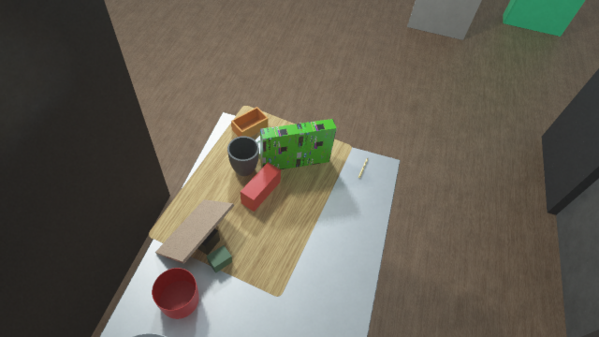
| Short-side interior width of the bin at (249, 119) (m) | 0.048 |
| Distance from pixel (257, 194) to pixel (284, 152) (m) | 0.137 |
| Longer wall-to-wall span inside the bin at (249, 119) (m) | 0.086 |
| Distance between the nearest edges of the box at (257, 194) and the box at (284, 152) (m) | 0.008 |
